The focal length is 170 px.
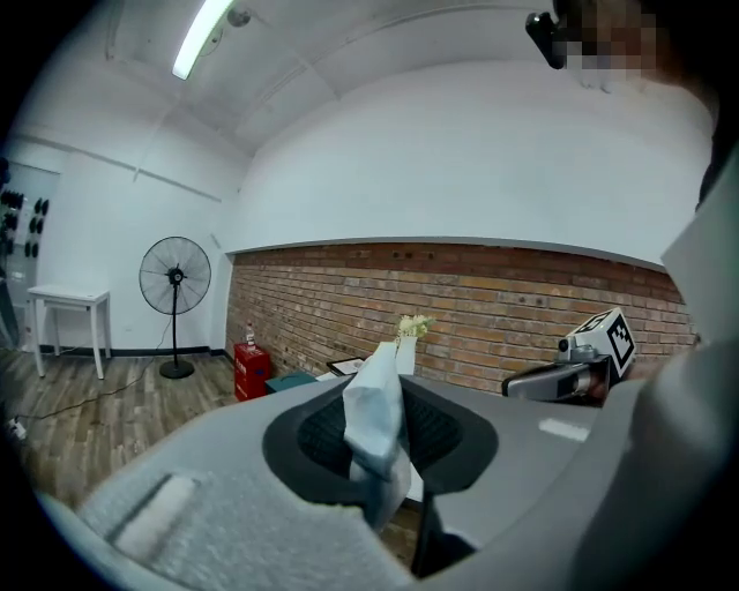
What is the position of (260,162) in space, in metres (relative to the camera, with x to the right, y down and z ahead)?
(-1.549, -1.801, 1.834)

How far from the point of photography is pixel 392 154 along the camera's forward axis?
2.847 ft

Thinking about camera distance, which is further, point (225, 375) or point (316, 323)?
point (225, 375)

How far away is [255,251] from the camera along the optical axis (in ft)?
5.629

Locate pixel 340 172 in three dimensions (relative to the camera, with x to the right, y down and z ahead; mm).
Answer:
(-220, -815, 1043)

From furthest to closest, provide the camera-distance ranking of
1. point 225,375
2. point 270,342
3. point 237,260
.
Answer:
point 237,260
point 225,375
point 270,342

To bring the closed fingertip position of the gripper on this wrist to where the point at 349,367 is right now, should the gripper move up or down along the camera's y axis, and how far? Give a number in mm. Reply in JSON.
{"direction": "down", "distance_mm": 295}

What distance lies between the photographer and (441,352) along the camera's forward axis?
2.601 feet

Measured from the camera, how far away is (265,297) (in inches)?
60.28

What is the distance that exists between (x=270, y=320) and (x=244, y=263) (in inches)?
38.87

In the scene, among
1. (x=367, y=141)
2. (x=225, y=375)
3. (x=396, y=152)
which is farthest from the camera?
(x=225, y=375)

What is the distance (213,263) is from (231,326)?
35.20 inches

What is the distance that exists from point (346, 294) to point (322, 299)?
8.11 inches

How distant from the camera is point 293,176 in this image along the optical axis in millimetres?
1319

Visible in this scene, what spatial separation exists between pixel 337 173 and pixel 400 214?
619 millimetres

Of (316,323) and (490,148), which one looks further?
(316,323)

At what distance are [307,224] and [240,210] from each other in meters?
1.584

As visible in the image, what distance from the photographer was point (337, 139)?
3.668 feet

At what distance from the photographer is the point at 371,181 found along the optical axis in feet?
2.994

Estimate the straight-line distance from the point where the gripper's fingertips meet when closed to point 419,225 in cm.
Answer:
77.3

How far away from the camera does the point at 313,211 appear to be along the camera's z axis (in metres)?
1.112

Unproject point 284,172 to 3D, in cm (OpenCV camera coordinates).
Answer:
(-86.5, -118.1, 141.7)

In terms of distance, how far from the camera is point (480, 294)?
73.8 centimetres

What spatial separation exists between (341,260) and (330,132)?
46.93 inches

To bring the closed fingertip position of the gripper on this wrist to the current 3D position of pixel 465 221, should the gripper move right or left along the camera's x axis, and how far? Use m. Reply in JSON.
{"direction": "right", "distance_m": 0.393}

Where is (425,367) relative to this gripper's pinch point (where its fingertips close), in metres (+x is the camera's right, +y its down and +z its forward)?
(0.260, 0.330, 0.710)

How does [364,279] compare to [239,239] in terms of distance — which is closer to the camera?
[364,279]
